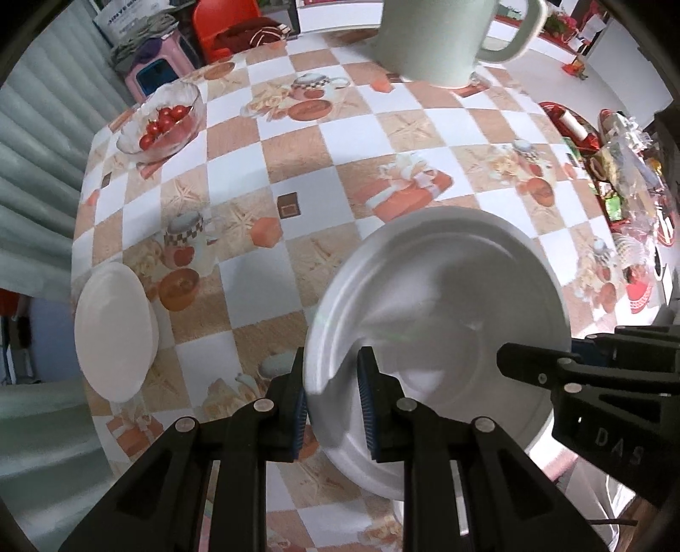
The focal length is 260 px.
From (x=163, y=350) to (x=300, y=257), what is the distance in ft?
0.583

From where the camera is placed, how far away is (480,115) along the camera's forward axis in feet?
0.823

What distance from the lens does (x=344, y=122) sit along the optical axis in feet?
0.835

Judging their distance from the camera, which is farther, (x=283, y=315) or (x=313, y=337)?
(x=283, y=315)

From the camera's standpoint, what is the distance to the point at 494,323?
0.461 feet

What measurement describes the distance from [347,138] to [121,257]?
30.9 centimetres

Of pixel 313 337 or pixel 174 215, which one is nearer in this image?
pixel 313 337

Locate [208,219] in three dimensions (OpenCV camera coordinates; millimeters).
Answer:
(-135, -74, 248)

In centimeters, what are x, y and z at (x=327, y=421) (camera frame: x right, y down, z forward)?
(-0.3, 5.6, 10.0)

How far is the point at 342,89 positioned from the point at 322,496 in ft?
1.526

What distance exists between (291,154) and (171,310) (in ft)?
0.686

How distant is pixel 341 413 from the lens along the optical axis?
10.5 centimetres

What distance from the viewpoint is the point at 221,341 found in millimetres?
229

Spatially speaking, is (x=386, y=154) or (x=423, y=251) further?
(x=386, y=154)

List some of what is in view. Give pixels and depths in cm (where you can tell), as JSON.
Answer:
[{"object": "tablecloth", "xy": [297, 140], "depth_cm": 25.4}, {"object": "large pale green mug", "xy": [442, 38]}, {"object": "white bowl", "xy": [114, 327], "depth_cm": 21.1}, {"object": "white plate", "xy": [442, 306], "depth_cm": 14.7}]

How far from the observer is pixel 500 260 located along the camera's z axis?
125 millimetres

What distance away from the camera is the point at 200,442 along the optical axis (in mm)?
62

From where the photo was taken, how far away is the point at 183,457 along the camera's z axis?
0.166 ft
